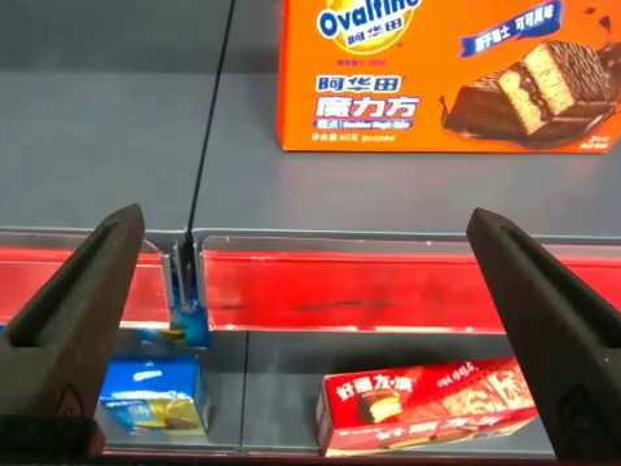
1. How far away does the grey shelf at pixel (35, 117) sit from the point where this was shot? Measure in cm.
Its depth is about 23.9 centimeters.
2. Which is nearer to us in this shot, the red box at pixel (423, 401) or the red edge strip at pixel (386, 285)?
It looks like the red edge strip is nearer.
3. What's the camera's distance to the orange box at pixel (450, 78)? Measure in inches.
Roughly 8.1 inches.
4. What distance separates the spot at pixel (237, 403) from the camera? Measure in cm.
I'd estimate 55.2 centimeters.
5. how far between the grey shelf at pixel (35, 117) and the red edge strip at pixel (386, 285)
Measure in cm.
Somewhere around 22.4 centimeters.
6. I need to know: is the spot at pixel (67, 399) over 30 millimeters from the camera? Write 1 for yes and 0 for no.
1
